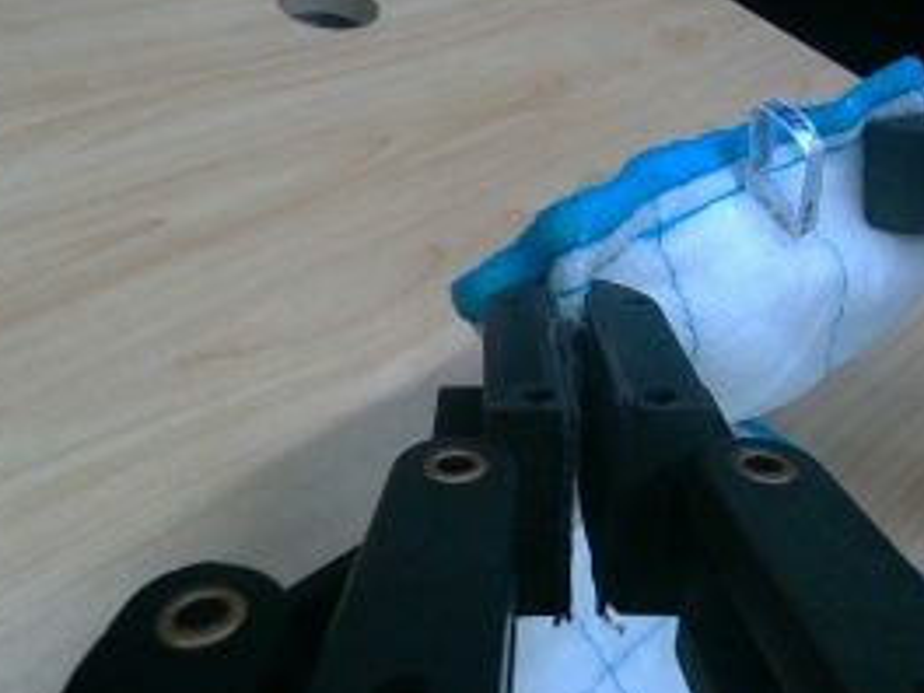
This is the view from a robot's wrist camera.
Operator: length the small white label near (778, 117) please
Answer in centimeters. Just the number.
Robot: 2.0
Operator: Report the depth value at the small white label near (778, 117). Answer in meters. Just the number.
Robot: 0.127
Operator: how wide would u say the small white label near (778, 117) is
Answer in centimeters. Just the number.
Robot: 1.1
